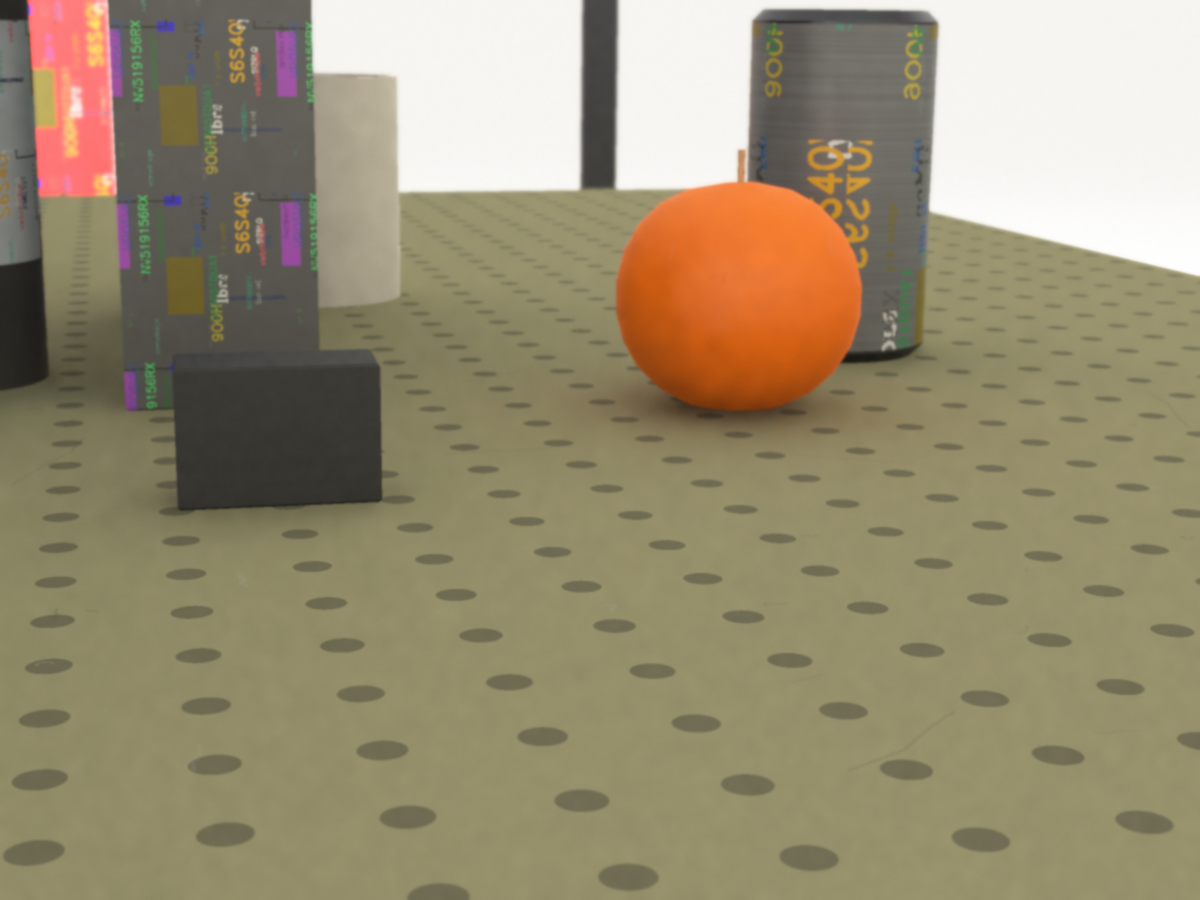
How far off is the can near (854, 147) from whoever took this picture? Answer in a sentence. It's about 63.8 centimeters away.
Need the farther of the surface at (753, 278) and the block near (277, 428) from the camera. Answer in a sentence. I think the surface at (753, 278).
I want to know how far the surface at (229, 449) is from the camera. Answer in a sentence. The camera is 45.1 centimeters from the surface at (229, 449).
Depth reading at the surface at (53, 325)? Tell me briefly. Estimated at 71.9 centimeters.
